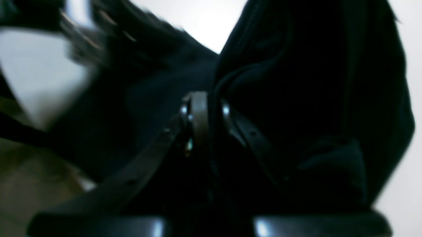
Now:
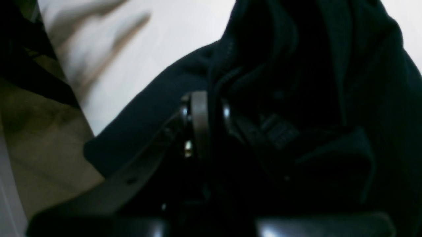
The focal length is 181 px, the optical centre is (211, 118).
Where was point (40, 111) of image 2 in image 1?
out of view
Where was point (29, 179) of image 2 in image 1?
out of view
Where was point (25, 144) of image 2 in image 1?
out of view
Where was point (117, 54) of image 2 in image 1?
[62, 70]
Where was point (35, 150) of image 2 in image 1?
out of view
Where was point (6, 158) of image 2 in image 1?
out of view
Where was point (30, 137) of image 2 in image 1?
out of view
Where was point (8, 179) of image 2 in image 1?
out of view
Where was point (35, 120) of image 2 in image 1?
out of view
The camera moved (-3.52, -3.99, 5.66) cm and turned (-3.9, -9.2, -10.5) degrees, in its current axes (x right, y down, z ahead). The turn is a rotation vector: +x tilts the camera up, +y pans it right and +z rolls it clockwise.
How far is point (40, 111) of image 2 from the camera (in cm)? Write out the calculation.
Same point in image 1: out of view, so can't triangulate
Estimated depth ≈ 108.9 cm
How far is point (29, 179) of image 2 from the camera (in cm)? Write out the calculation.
Same point in image 1: out of view, so can't triangulate
Estimated depth ≈ 101.6 cm
